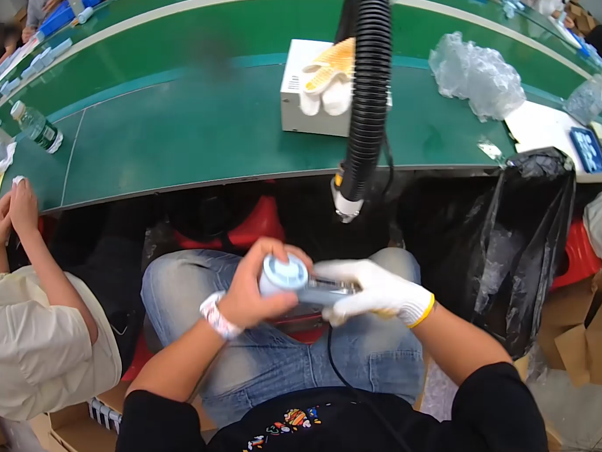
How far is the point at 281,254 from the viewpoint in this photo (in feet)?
1.100

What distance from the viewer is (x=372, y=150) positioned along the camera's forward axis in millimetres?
196

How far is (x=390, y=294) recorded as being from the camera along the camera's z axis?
35.6 cm

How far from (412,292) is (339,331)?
203 mm

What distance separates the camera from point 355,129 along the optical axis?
0.620 feet

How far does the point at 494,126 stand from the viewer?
471 millimetres

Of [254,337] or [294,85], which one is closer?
[294,85]

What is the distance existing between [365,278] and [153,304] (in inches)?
14.48

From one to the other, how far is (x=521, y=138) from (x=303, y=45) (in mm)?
533

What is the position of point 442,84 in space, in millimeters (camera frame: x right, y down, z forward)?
(304, -312, 473)

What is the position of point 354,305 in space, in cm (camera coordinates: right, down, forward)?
(7.2, 10.8, 35.2)

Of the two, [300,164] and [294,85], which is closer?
[294,85]

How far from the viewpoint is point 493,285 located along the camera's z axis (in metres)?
0.655

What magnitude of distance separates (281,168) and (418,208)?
655 mm

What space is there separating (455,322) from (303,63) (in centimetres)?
44.3

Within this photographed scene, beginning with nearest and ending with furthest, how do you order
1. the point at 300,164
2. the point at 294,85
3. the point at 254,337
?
the point at 294,85 → the point at 300,164 → the point at 254,337

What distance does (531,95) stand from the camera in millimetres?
693

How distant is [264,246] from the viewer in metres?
0.336

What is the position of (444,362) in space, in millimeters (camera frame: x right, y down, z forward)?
(227, 224, 353)

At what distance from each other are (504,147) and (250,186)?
60.6 cm

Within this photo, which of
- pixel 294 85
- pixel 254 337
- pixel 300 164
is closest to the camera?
pixel 294 85

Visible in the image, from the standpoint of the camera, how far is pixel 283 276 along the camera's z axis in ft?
1.060
